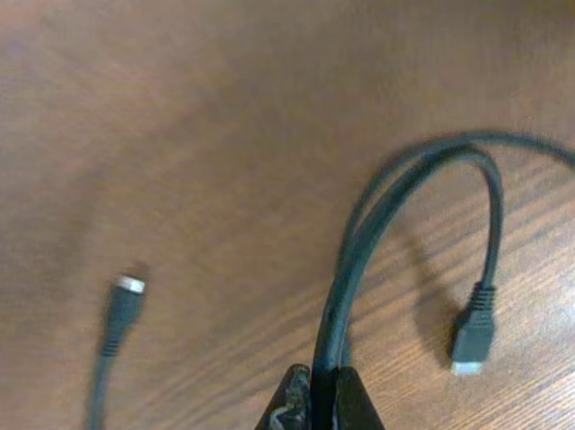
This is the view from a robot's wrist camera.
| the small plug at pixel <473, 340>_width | 2.0 cm |
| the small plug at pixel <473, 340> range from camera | 24.3 cm |
